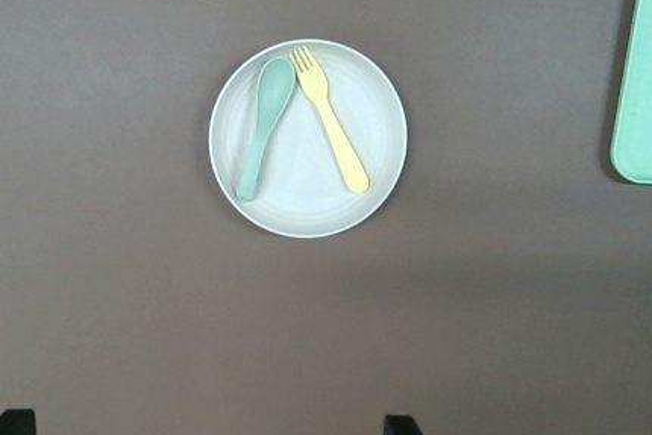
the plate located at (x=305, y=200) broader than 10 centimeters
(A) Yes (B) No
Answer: (A)
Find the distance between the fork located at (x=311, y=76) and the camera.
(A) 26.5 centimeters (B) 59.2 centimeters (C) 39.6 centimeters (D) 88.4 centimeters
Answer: (B)
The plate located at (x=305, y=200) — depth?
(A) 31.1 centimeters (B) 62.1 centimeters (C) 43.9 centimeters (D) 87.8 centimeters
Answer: (B)
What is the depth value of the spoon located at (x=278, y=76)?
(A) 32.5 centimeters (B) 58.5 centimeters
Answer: (B)
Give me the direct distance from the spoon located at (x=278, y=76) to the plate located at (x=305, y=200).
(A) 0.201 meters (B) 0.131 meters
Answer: (B)
